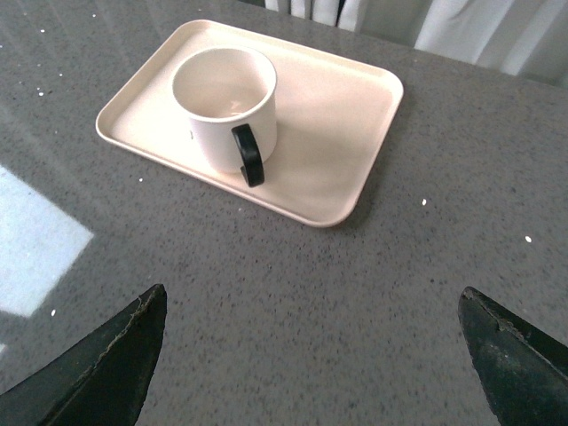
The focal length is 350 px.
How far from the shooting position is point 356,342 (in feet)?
0.95

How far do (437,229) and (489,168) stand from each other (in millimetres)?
99

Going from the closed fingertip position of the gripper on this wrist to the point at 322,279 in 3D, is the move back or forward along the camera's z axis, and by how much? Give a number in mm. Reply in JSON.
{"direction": "forward", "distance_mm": 214}

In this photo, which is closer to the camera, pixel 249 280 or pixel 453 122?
pixel 249 280

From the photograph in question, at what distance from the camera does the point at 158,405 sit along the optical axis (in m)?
0.27

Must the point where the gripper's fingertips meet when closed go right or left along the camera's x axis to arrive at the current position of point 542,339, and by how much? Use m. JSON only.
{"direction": "right", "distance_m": 0.049}

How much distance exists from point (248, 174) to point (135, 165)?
0.15 m

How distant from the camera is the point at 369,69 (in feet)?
1.40

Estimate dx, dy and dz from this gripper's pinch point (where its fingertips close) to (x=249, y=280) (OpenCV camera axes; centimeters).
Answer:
(-3.9, 3.4, 21.5)

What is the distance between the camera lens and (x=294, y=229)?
33.9 cm

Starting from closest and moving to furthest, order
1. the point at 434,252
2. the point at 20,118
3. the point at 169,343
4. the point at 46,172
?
the point at 169,343 < the point at 434,252 < the point at 46,172 < the point at 20,118

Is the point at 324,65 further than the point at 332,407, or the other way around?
the point at 324,65

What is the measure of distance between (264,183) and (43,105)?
11.81 inches

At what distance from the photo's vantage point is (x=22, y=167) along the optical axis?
0.38 m

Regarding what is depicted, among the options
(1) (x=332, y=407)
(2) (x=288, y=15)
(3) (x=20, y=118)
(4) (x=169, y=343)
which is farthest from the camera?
(2) (x=288, y=15)

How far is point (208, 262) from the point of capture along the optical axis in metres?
0.33

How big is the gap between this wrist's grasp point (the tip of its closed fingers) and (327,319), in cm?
20.9

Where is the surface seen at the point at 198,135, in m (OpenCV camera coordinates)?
(-0.075, -0.072, 0.309)

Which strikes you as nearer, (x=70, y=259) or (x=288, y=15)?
(x=70, y=259)

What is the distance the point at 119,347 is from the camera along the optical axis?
0.242ft

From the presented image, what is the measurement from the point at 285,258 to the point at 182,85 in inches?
7.31

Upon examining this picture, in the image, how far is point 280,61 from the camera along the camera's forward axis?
45.2 cm

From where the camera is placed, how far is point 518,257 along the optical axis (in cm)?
31.9

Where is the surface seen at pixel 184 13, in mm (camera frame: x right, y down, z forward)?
(-146, -298, 512)

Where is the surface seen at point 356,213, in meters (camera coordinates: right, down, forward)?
(0.070, -0.004, 0.346)

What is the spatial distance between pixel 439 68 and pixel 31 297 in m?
0.51

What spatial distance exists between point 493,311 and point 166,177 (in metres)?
0.34
